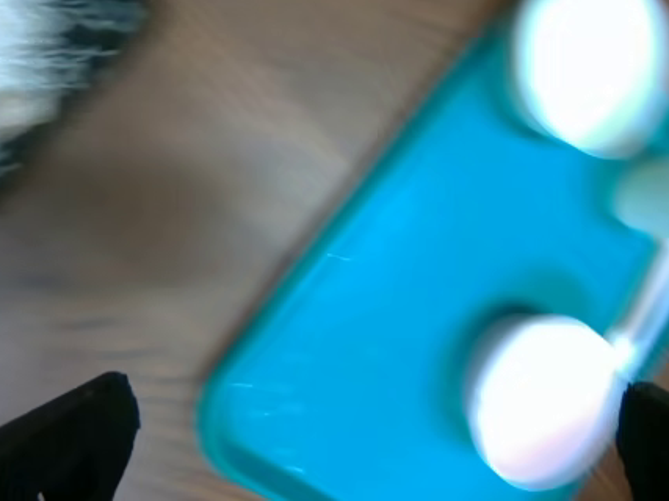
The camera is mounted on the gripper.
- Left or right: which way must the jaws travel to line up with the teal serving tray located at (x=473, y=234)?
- Right
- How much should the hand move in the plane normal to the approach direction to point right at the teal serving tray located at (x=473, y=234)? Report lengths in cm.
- Right 6.7 cm / down 9.6 cm
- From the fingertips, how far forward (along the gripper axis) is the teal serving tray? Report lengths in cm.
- 25.0 cm
